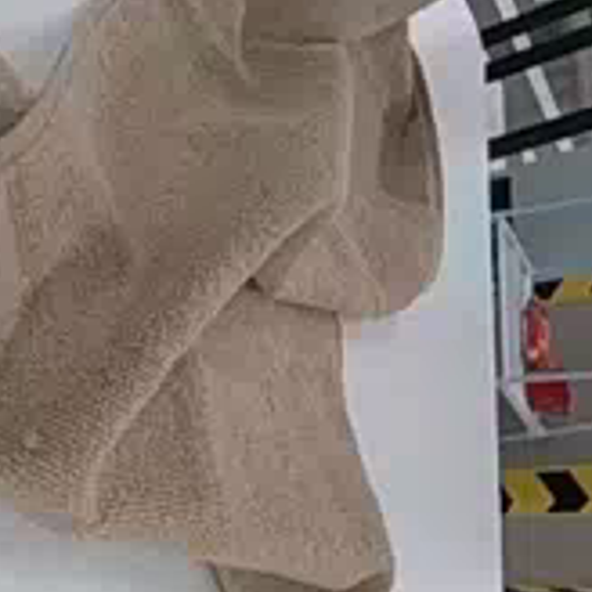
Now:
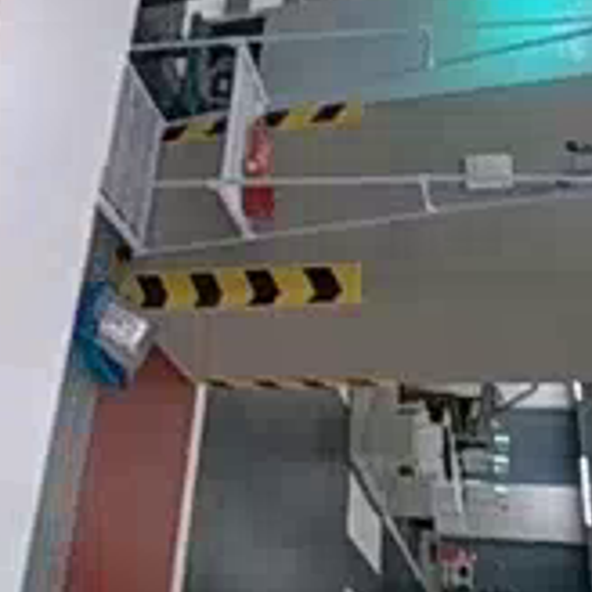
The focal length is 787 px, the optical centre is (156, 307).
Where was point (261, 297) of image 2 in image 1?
[564, 504]
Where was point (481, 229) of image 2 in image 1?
out of view
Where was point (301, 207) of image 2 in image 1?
out of view
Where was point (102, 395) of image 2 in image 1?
out of view
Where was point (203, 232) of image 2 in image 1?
hidden
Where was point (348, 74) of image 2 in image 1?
out of view
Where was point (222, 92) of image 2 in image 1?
hidden
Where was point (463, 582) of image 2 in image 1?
out of view
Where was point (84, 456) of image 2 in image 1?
out of view
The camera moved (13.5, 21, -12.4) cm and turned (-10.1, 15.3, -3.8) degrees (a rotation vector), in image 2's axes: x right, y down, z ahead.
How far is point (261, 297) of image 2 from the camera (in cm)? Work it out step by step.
In image 1: (564, 504)
Lens distortion: small
With the camera's turn undone = (564, 504) rotated by (10.1, -15.3, 3.8) degrees = (310, 367)
Parallax in y = 367 − 297 = 70 px
Pixels from centre = 367 − 307 = 60 px
Depth = (focal length × move down − pixels from centre × move ahead) / parallax = (787 × 21 − 60 × (-12.4)) / 70 = (16527 − (-744)) / 70 = 17271 / 70 = 246.7 cm
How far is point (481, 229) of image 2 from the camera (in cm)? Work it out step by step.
In image 1: out of view, so can't triangulate
Estimated depth ≈ 221.7 cm
